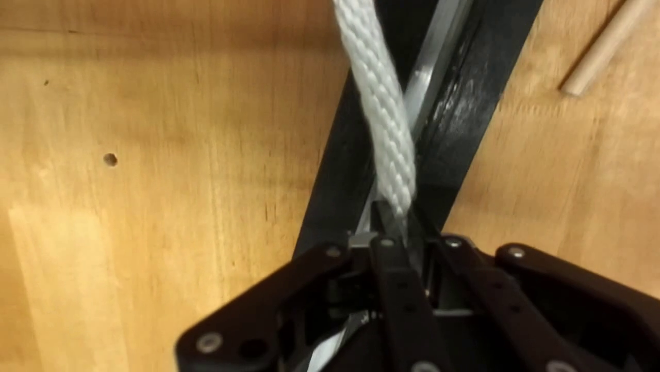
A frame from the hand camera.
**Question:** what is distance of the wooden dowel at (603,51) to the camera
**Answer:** 196 millimetres.

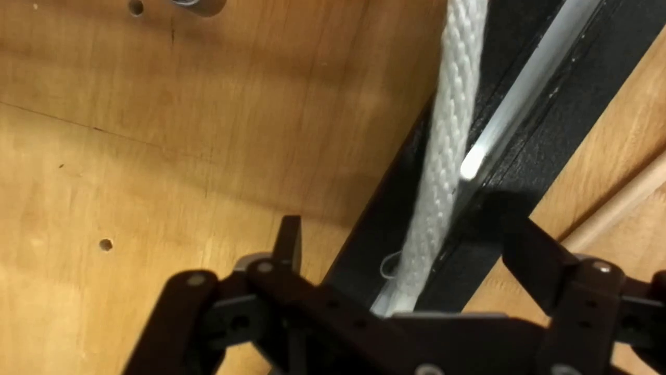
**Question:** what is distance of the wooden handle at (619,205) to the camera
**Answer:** 218 millimetres.

